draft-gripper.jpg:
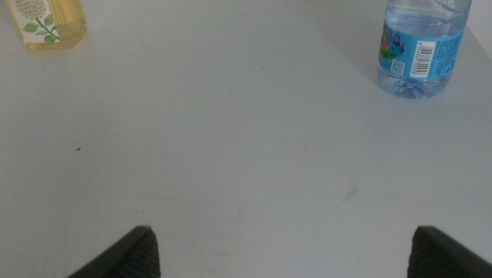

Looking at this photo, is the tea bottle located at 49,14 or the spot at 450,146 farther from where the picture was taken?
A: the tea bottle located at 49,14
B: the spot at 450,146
A: the tea bottle located at 49,14
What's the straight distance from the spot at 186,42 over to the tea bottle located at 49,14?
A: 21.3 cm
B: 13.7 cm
B: 13.7 cm
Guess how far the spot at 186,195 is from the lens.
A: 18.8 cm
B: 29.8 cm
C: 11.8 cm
B: 29.8 cm
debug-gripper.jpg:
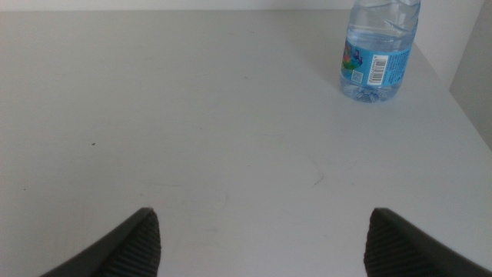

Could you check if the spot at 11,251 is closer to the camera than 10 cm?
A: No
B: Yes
A: No
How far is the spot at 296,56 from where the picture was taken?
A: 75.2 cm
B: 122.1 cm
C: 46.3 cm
C: 46.3 cm
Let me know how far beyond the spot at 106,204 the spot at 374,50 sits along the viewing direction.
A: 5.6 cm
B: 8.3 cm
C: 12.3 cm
A: 5.6 cm
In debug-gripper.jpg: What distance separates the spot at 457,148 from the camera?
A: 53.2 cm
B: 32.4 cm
B: 32.4 cm
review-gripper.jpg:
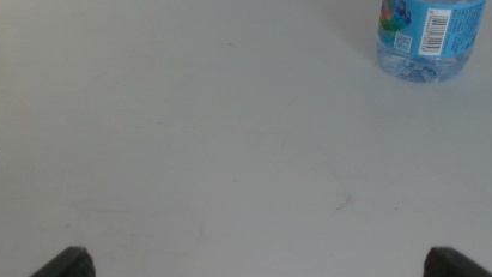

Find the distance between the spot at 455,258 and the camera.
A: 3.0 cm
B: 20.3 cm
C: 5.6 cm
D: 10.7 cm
D: 10.7 cm
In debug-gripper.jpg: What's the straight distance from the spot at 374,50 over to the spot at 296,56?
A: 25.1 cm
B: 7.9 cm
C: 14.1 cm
C: 14.1 cm
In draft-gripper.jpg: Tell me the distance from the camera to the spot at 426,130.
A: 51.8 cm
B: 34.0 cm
B: 34.0 cm
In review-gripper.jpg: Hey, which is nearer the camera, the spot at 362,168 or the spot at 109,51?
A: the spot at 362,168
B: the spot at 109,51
A: the spot at 362,168
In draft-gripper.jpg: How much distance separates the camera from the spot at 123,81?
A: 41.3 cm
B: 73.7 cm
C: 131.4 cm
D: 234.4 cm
A: 41.3 cm
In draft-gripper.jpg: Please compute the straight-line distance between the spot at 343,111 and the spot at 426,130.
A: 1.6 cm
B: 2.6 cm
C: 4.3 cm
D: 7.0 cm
D: 7.0 cm
